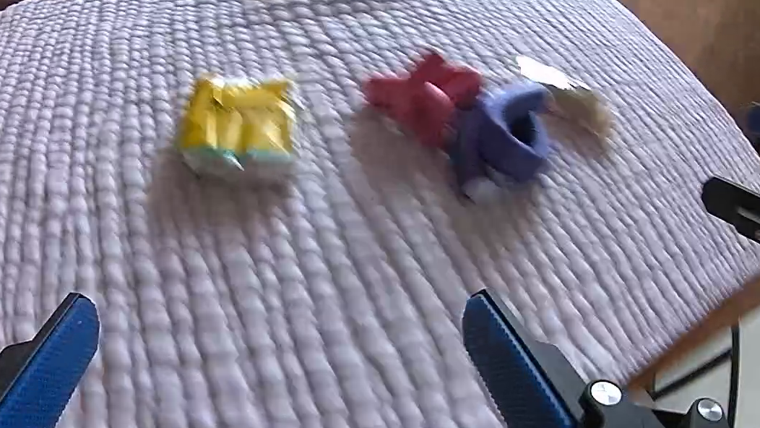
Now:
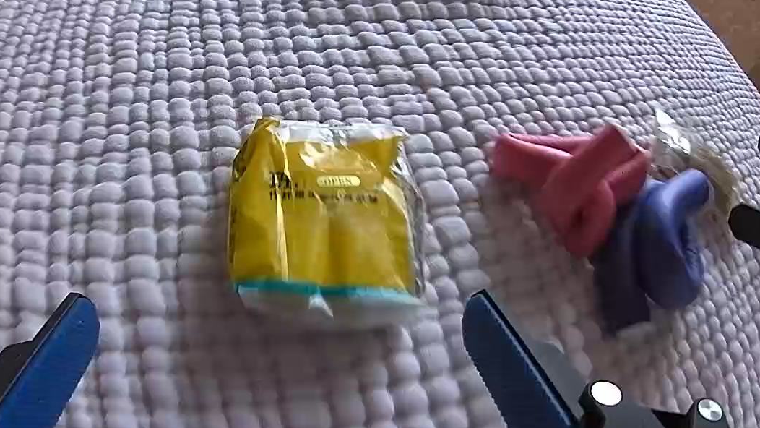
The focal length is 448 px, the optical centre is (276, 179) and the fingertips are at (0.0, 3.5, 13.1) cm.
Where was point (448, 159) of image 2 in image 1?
[336, 97]
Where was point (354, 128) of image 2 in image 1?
[266, 78]
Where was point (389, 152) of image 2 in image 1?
[283, 86]
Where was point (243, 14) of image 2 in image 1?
[201, 24]
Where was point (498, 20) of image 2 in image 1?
[392, 11]
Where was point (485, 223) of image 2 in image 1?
[359, 131]
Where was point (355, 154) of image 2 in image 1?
[263, 90]
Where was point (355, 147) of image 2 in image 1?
[264, 87]
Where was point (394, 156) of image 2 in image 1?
[287, 89]
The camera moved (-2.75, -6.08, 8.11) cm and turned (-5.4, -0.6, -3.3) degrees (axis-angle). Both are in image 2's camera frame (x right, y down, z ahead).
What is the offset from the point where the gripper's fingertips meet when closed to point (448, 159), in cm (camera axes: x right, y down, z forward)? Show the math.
Match in image 1: (336, 97)
Lens distortion: small
Without the rotation = (336, 97) rotated by (5.4, 0.6, 3.3) degrees = (348, 56)
Shift in y = 56 - 159 = -103 px
Pixels from centre = 56 - 179 = -123 px
Depth = (focal length * move down - pixels from centre * move ahead) / shift = (448 * (-6.08) - (-123) * 8.11) / (-103) = (-2723.84 - (-997.53)) / (-103) = -1726.31 / (-103) = 16.8 cm
Right of the camera ≈ 6.8 cm
Down from the camera ≈ -0.8 cm
Offset = (right, down, depth) - fingertips = (6.8, -0.8, 16.8) - (0.0, 3.5, 13.1) = (6.8, -4.3, 3.7) cm
Would closing now pinch that exact spot? no
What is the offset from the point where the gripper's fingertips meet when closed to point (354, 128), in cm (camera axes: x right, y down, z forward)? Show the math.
Match in image 1: (266, 78)
Lens distortion: small
Without the rotation = (266, 78) rotated by (5.4, 0.6, 3.3) degrees = (278, 32)
Shift in y = 32 - 128 = -96 px
Pixels from centre = 32 - 179 = -147 px
Depth = (focal length * move down - pixels from centre * move ahead) / shift = (448 * (-6.08) - (-147) * 8.11) / (-96) = (-2723.84 - (-1192.17)) / (-96) = -1531.67 / (-96) = 16.0 cm
Right of the camera = (x - centre x) * depth / focal length = (354 - 276) * 16.0 / 448 = 2.8 cm
Down from the camera = (y - centre y) * depth / focal length = (128 - 179) * 16.0 / 448 = -1.8 cm
Offset = (right, down, depth) - fingertips = (2.8, -1.8, 16.0) - (0.0, 3.5, 13.1) = (2.8, -5.3, 2.9) cm
Would closing now pinch that exact spot? no
